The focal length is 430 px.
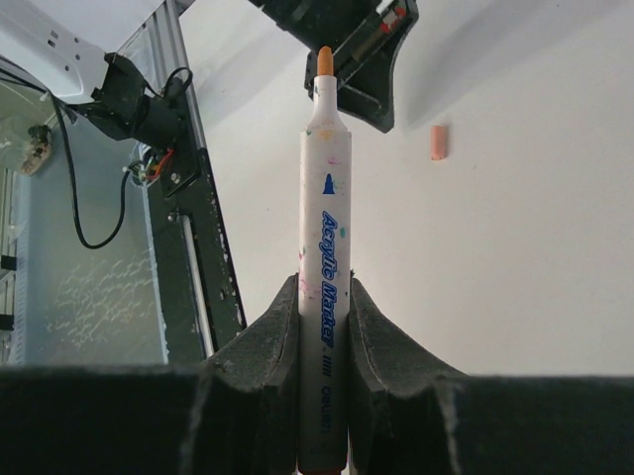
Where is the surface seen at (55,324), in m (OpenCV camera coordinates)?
(-0.413, 0.137, 0.682)

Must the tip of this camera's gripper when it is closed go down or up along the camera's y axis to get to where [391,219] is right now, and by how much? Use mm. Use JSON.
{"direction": "up", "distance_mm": 34}

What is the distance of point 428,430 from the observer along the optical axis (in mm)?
40

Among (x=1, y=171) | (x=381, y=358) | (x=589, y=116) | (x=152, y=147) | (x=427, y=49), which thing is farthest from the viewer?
(x=1, y=171)

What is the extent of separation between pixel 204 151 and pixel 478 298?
41.4 centimetres

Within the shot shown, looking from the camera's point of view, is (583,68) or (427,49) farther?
(427,49)

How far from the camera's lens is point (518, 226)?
33.3cm

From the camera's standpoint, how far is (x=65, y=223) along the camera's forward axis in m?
0.757

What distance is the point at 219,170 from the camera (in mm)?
561

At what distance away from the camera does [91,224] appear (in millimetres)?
702

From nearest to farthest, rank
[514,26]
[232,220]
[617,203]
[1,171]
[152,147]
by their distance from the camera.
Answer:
1. [617,203]
2. [514,26]
3. [232,220]
4. [152,147]
5. [1,171]

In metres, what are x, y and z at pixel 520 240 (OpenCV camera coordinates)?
(0.159, 0.003, 0.329)

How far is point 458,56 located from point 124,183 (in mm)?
519

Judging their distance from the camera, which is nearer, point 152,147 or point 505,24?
point 505,24

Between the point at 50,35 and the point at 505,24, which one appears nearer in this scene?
the point at 505,24

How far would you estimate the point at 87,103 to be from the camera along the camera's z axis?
0.503 m

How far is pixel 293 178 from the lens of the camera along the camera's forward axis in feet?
1.585

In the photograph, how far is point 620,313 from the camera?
281mm

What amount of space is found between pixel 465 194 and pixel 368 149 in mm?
116

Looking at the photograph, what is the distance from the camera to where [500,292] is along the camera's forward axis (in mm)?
328

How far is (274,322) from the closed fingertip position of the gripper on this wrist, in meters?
0.049

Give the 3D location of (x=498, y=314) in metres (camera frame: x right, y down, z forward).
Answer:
(0.140, 0.059, 0.324)

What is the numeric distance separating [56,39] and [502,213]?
481 mm

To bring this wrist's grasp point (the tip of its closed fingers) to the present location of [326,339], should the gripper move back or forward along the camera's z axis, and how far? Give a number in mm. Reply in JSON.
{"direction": "back", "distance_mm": 47}

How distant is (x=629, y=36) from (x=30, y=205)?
3.211 feet

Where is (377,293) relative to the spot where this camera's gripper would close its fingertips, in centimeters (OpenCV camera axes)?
(5.3, 3.4, 23.7)

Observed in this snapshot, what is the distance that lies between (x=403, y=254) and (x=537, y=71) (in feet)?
0.634
